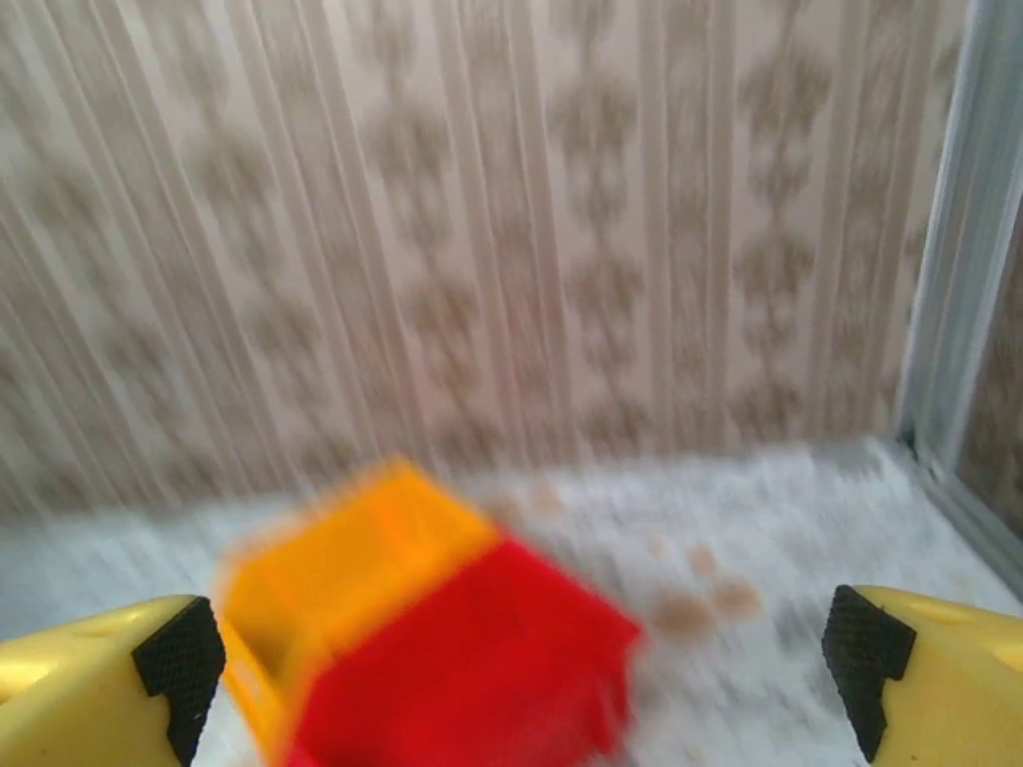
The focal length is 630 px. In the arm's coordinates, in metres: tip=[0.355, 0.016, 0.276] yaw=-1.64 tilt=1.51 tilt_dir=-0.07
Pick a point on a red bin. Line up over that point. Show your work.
Red bin: pixel (499, 671)
Where the gripper would land: below the image
Offset right in the image ≈ -0.046 m
Offset up in the image ≈ 0.197 m
Image right, in the arm's axes = (cos(yaw), sin(yaw)) = (cos(-1.64), sin(-1.64)) = (-0.069, -0.998)
Image up, in the arm's axes = (-sin(yaw), cos(yaw)) = (0.998, -0.069)
Move = offset right × image right + offset up × image up = -0.046 × (-0.069, -0.998) + 0.197 × (0.998, -0.069) = (0.200, 0.032) m
New position = tip + move = (0.355, 0.016) + (0.200, 0.032) = (0.555, 0.048) m
Distance to move = √(0.200² + 0.032²) = 0.203 m
Lined up before the move (within 0.02 m)? 0.203 ≥ 0.02, so no
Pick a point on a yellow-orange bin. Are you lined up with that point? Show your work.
Yellow-orange bin: pixel (310, 590)
Where the gripper would land: below the image
Offset right in the image ≈ -0.180 m
Offset up in the image ≈ 0.260 m
Image right, in the arm's axes = (cos(yaw), sin(yaw)) = (cos(-1.64), sin(-1.64)) = (-0.069, -0.998)
Image up, in the arm's axes = (-sin(yaw), cos(yaw)) = (0.998, -0.069)
Move = offset right × image right + offset up × image up = -0.180 × (-0.069, -0.998) + 0.260 × (0.998, -0.069) = (0.272, 0.162) m
New position = tip + move = (0.355, 0.016) + (0.272, 0.162) = (0.627, 0.178) m
Distance to move = √(0.272² + 0.162²) = 0.317 m
Lined up (within 0.02 m)? 0.317 ≥ 0.02, so no
